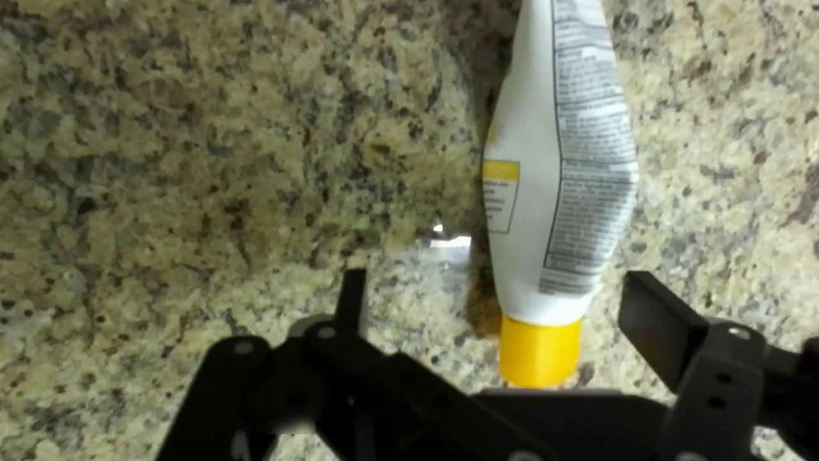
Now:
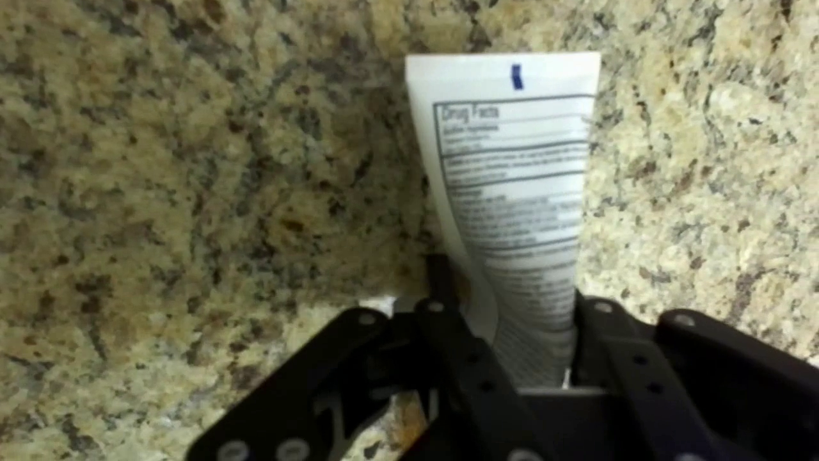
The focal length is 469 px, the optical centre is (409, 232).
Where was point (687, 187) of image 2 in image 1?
[746, 83]
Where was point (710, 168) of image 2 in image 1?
[770, 60]
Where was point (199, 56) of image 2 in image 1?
[297, 13]
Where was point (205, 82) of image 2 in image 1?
[303, 34]
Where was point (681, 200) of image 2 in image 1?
[741, 96]
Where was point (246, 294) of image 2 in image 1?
[349, 208]
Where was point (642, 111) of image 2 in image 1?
[694, 11]
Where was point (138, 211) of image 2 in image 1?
[263, 146]
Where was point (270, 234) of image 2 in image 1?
[363, 157]
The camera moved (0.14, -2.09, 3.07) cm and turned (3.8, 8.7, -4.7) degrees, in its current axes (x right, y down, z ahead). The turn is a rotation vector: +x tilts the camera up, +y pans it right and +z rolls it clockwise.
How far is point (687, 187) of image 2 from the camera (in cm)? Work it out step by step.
Match in image 1: (746, 83)
Lens distortion: small
Corrected for the turn = (746, 83) rotated by (-3.8, -8.7, 4.7) degrees = (652, 150)
Shift in y = 150 - 187 = -37 px
Pixels from centre = 150 - 232 = -82 px
Depth = (focal length · move down - pixels from centre · move ahead) / shift = (469 · (-2.09) - (-82) · 3.07) / (-37) = (-980.21 - (-251.74)) / (-37) = -728.47 / (-37) = 19.7 cm
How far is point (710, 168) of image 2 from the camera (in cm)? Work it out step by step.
Match in image 1: (770, 60)
Lens distortion: small
Corrected for the turn = (770, 60) rotated by (-3.8, -8.7, 4.7) degrees = (672, 133)
Shift in x = 672 - 710 = -38 px
Pixels from centre = 672 - 409 = 263 px
Depth = (focal length · move right - pixels from centre · move ahead) / shift = (469 · 0.14 - 263 · 3.07) / (-38) = (65.66 - 807.41) / (-38) = -741.75 / (-38) = 19.5 cm
